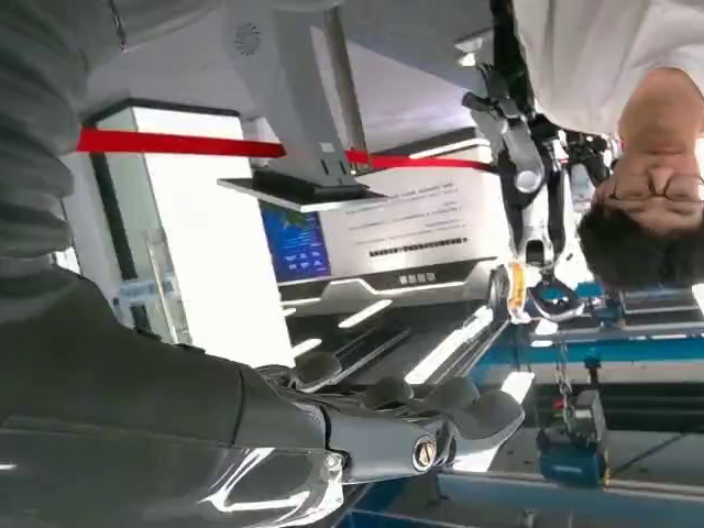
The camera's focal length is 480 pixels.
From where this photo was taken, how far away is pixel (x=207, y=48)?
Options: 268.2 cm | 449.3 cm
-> 268.2 cm
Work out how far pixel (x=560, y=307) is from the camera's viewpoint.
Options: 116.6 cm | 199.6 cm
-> 199.6 cm
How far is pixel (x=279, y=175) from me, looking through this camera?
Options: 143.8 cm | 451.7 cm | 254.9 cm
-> 143.8 cm
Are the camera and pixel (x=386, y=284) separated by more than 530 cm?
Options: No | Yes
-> Yes
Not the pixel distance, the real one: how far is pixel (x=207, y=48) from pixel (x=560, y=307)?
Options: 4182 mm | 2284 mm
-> 2284 mm
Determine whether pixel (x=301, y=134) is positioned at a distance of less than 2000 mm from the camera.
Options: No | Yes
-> Yes
